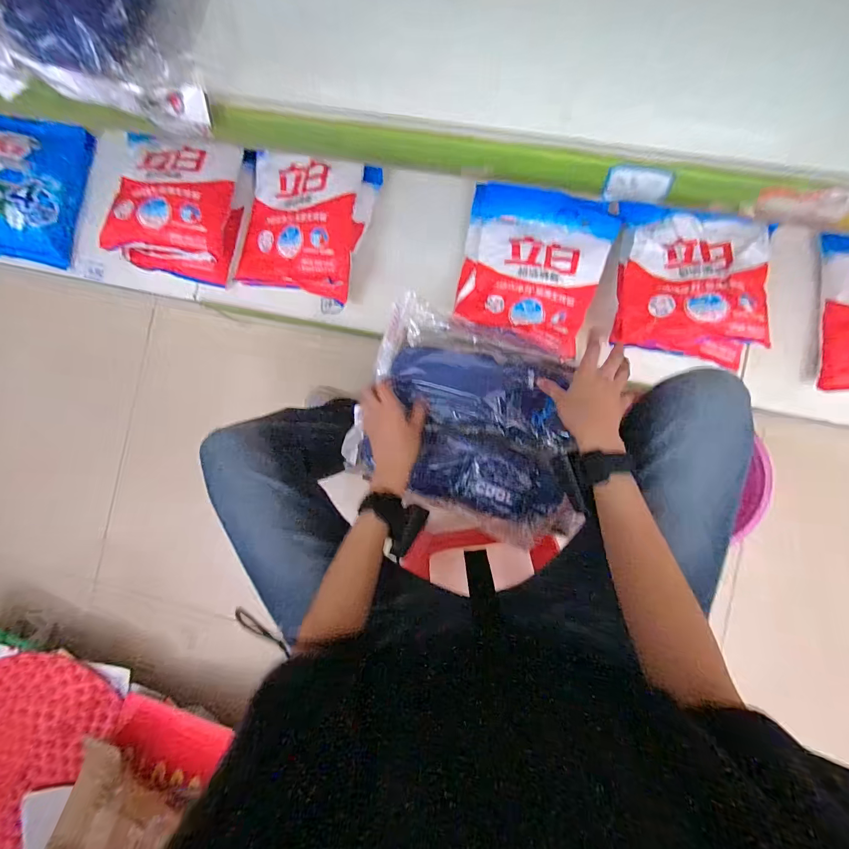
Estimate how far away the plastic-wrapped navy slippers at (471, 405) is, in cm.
56.4
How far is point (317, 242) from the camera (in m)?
0.771
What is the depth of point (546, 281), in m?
0.721
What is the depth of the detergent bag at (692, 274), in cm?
68.7
